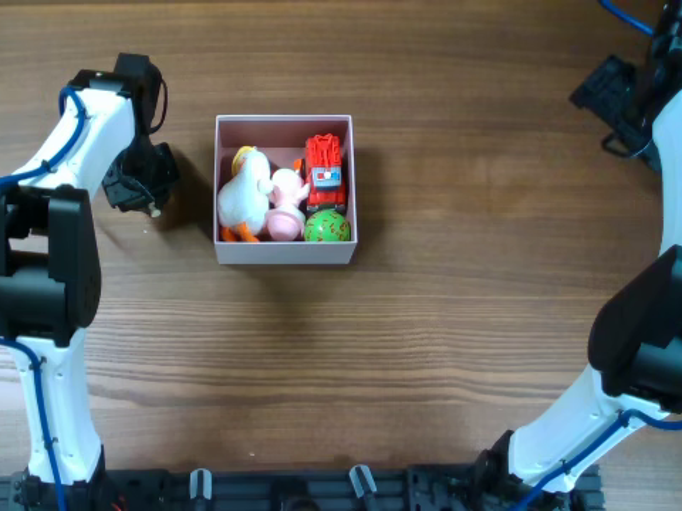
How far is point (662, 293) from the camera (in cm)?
45.9
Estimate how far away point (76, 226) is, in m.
0.523
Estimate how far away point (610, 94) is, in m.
0.749
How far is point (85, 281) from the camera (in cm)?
55.1
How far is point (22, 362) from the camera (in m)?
0.585
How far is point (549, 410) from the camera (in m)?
0.642
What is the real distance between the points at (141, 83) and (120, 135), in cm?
8.0
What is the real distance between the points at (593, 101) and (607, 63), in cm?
5.4
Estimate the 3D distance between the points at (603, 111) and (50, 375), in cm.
66.9
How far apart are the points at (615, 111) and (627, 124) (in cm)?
3.4
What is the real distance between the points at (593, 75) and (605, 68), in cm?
1.5
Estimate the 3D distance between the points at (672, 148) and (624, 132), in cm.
20.8
